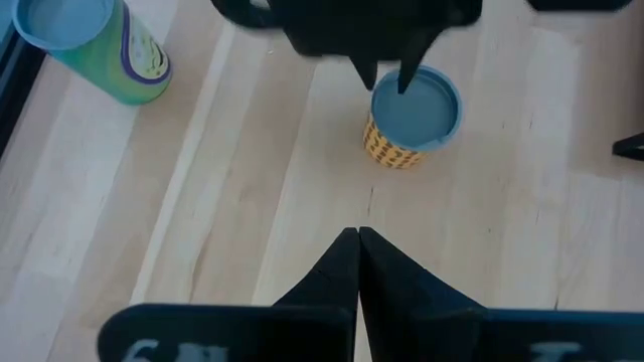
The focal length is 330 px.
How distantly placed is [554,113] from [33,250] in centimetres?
46.1

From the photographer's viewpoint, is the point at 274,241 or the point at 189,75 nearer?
the point at 274,241

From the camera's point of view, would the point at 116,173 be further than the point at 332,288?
Yes

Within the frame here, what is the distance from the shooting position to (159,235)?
26.7 cm

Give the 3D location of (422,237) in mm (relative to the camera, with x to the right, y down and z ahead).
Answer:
(80, 44, 268)

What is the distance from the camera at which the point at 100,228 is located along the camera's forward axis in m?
0.267

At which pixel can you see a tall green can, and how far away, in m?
(101, 45), 0.217 m

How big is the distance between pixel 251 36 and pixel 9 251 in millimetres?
272

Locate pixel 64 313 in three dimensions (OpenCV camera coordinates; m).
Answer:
(-0.206, 0.103, 0.255)

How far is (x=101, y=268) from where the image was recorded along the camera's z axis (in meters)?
0.262

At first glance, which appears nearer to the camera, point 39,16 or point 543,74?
point 39,16

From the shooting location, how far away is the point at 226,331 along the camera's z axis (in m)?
0.035

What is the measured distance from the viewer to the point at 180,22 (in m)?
0.302

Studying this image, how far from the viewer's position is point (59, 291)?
258 millimetres

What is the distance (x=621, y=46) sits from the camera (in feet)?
0.988

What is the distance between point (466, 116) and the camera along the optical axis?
0.288m

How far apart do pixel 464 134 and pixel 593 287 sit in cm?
16.1

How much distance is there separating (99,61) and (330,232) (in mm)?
210
